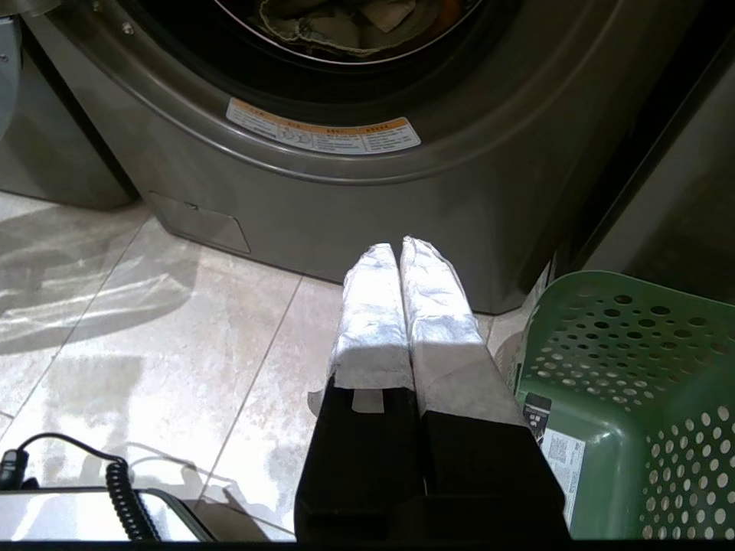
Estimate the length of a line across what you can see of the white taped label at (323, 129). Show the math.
True size ~ 24.0 cm
Endpoints: (229, 119), (420, 141)
Size in pixels = sqrt((420 - 229)**2 + (141 - 119)**2) = 192 px
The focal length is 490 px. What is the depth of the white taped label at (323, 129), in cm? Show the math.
Depth = focal length * true size / size in pixels = 490 * 24.0 / 192 = 61.2 cm
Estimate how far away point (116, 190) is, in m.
0.900
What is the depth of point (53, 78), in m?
0.669
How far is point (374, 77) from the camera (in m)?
0.571
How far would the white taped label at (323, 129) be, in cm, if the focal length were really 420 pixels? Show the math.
Depth = focal length * true size / size in pixels = 420 * 24.0 / 192 = 52.5 cm
